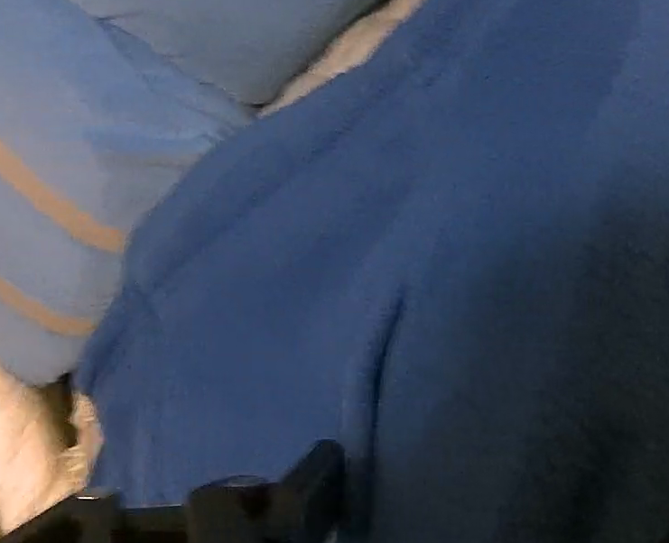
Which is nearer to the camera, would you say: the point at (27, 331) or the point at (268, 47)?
The point at (268, 47).
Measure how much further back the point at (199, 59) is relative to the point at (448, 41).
237 millimetres behind.
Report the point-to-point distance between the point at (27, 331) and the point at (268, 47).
554 millimetres or so.
